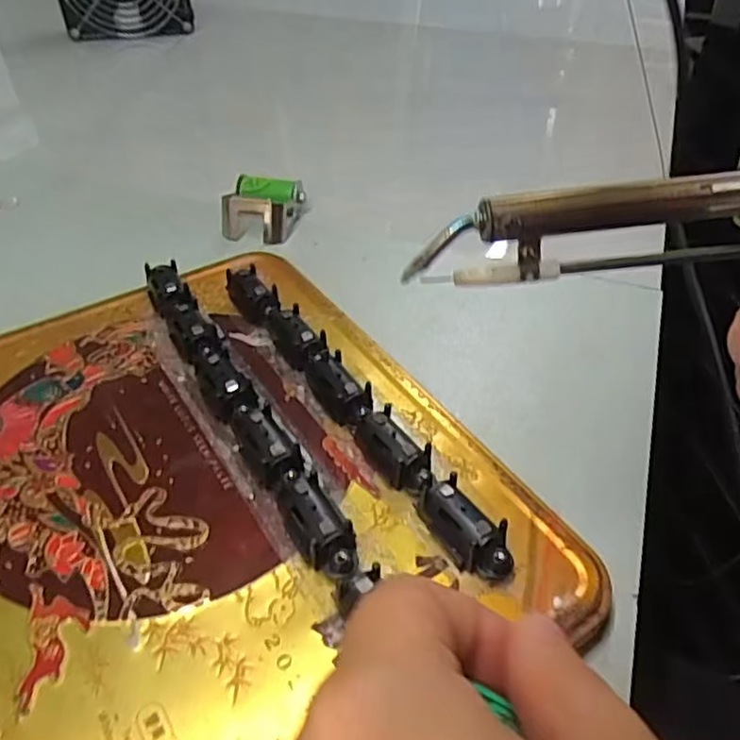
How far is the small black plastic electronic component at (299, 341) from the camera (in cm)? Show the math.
Edges: (269, 313), (309, 362)
Physical size ≈ 2.7 cm
Size in pixels = √((309 - 269)² + (362 - 313)²) = 63 px
Focal length ≈ 660 px
Depth = focal length × physical size / size in pixels = 660 × 2.7 / 63 = 28.3 cm
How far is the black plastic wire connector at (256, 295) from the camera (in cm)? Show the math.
Edges: (226, 269), (270, 314)
Physical size ≈ 2.8 cm
Size in pixels = √((270 - 226)² + (314 - 269)²) = 63 px
Depth = focal length × physical size / size in pixels = 660 × 2.8 / 63 = 29.3 cm
